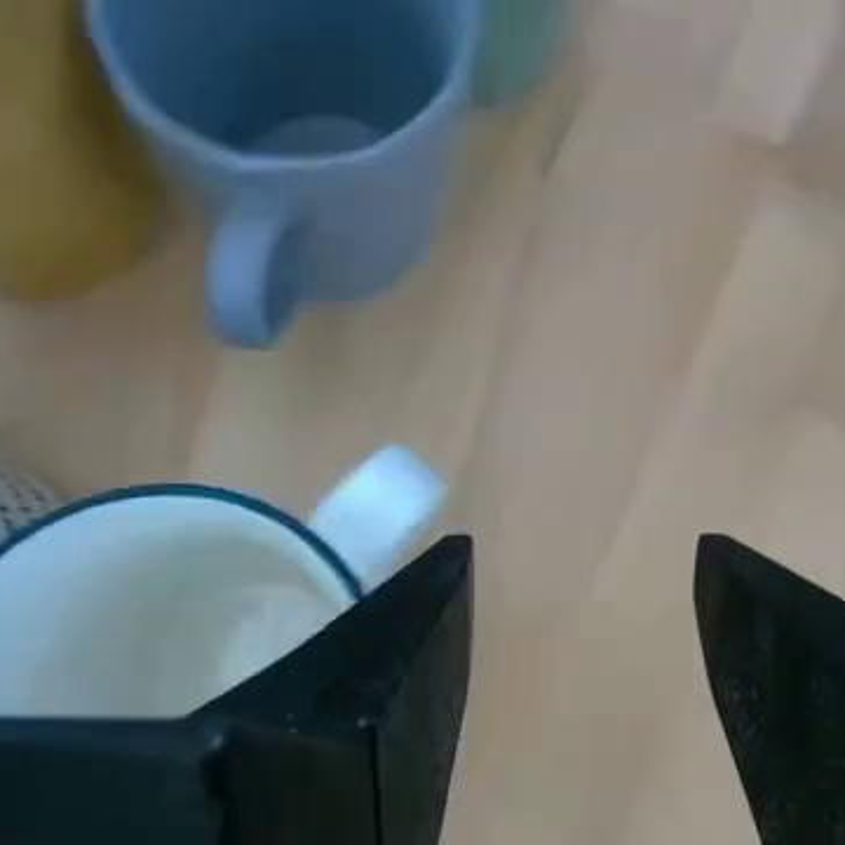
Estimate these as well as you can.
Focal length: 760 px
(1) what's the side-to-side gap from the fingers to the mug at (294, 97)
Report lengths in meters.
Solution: left 0.084
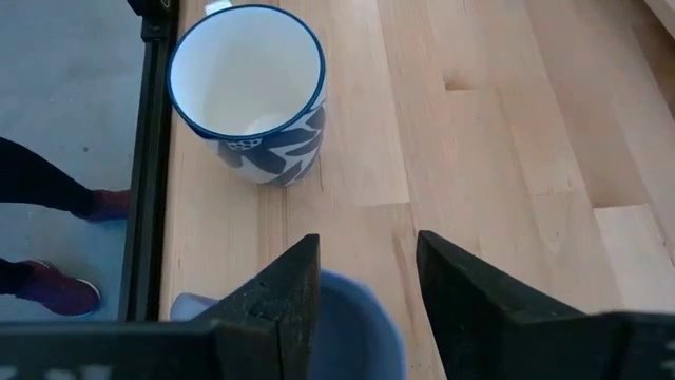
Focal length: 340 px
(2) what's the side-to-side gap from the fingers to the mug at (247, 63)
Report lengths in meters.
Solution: left 0.069
